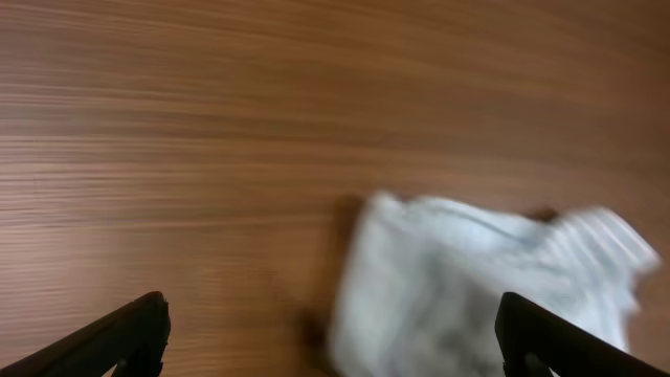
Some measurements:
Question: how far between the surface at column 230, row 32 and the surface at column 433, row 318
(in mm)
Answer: 205mm

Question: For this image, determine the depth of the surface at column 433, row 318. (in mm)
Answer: 200mm

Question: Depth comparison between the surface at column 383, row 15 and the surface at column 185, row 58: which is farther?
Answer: the surface at column 383, row 15

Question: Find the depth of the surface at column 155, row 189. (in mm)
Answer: 171mm

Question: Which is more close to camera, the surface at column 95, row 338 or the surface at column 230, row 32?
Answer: the surface at column 95, row 338

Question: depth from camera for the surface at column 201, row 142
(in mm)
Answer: 181mm

